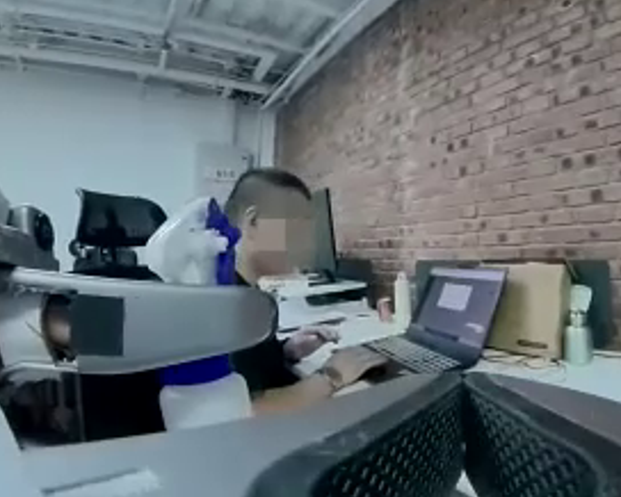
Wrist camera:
Q: please estimate depth for pixel <412, 201>
A: 5.1 feet
Q: Give an estimate of the distance between pixel <144, 183> and pixel <412, 201>.
A: 8.9 feet
Q: Estimate the distance between the camera and pixel <446, 318>.
A: 3.1 feet
